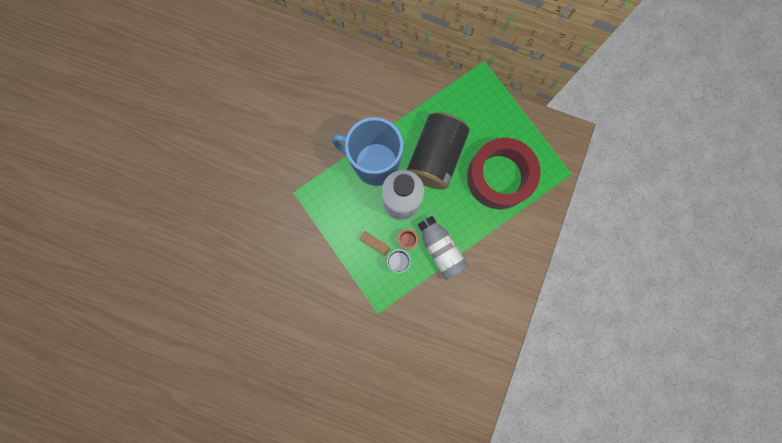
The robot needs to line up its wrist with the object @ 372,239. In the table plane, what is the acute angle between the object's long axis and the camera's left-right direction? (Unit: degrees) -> 33
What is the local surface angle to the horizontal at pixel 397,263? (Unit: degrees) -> 0
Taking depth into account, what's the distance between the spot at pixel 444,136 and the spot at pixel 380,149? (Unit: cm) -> 12.4
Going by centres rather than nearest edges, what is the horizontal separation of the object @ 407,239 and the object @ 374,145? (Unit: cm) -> 14.3
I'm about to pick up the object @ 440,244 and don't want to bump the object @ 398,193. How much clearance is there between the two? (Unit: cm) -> 1.8
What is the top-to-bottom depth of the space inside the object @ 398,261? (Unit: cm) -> 3.5
